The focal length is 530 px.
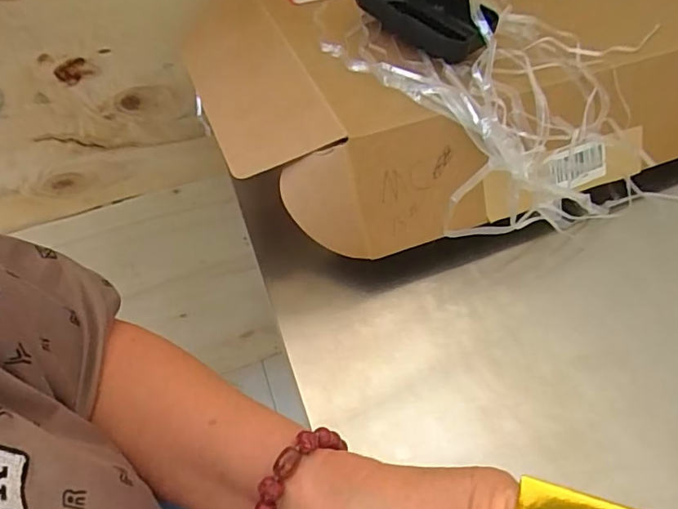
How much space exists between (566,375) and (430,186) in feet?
0.500

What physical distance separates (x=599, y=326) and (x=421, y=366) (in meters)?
0.128

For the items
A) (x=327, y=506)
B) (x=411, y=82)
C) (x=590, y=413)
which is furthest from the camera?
(x=411, y=82)

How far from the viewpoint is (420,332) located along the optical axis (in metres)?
0.355

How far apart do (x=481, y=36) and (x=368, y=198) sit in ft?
0.435

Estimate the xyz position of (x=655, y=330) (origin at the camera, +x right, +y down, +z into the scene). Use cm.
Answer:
(21.4, 5.1, 35.0)

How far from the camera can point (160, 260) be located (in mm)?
821

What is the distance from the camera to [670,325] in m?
0.352

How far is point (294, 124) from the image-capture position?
1.202 ft

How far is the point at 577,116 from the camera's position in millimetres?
371

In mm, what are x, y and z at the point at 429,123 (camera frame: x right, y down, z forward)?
(60, -86, 354)

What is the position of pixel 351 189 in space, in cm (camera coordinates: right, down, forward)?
(0.9, -4.3, 35.6)

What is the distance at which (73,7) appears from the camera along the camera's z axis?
1.634 feet

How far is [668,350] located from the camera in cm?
34.1

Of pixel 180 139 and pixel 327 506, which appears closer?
pixel 327 506

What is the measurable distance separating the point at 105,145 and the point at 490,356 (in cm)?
50.0

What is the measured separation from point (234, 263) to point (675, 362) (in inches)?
26.82

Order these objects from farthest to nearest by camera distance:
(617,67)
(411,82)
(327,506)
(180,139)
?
1. (180,139)
2. (617,67)
3. (411,82)
4. (327,506)

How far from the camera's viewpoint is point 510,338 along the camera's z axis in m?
0.350

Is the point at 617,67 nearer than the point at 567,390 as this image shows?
No

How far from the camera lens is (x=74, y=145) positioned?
604 millimetres

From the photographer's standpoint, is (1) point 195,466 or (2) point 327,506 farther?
(1) point 195,466

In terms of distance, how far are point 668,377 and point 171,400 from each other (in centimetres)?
30.5
